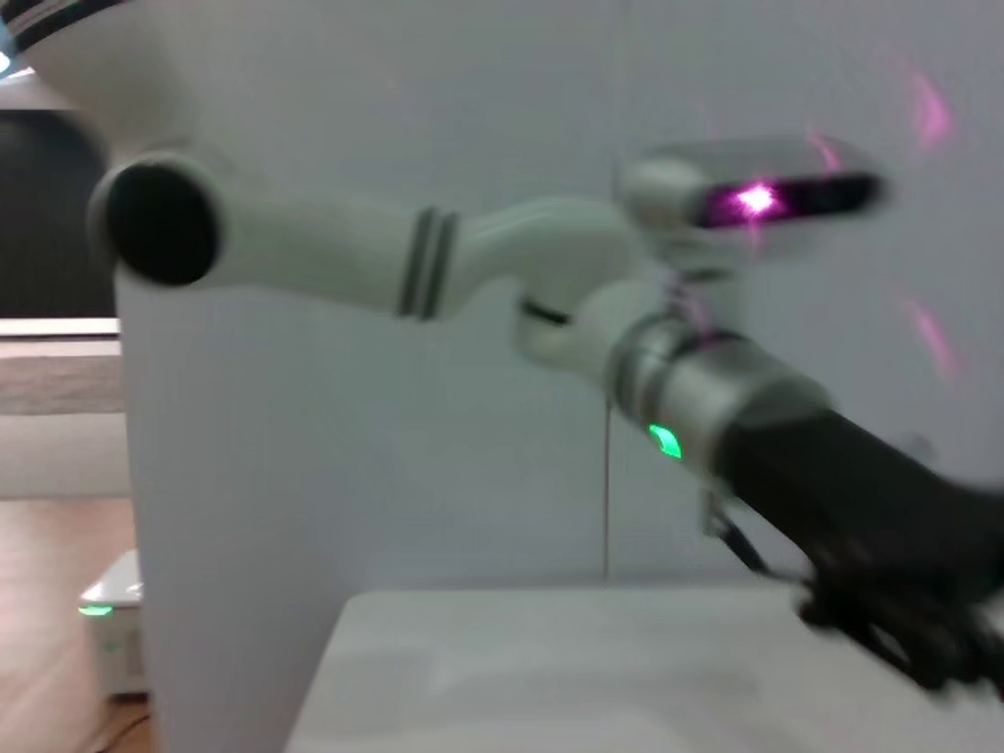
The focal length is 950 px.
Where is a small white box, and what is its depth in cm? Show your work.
Location: (110, 604)
Edge pixels: (109, 569), (115, 695)
Span in the image = sqrt((115 - 109)^2 + (695 - 569)^2) = 126 px
True span ≈ 28.6 cm
Distance from the camera = focal length * true span / span in the image = 950 * 28.6 / 126 = 215.6 cm
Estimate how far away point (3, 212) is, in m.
5.275
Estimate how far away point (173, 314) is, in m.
0.734
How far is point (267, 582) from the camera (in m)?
0.785
